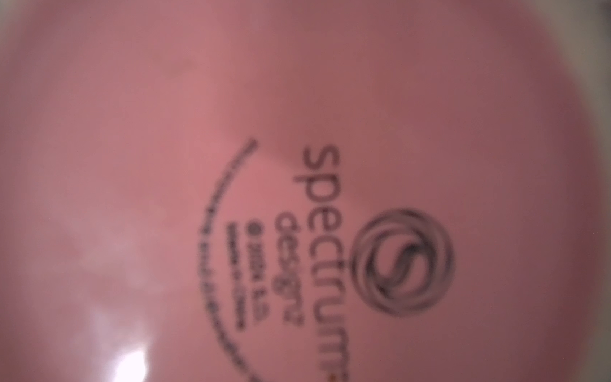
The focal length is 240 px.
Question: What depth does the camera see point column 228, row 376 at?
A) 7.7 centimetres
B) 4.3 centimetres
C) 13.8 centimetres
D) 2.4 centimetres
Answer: B

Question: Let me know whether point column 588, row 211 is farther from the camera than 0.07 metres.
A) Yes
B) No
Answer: B

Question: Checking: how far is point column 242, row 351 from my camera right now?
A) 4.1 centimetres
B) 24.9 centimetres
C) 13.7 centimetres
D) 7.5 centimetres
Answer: A

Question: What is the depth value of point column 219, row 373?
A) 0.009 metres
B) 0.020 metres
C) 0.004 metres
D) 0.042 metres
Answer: D

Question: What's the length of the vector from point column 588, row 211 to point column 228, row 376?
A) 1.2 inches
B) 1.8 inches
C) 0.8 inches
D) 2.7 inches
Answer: D

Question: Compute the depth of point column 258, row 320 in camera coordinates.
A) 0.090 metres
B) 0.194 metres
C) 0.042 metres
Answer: C

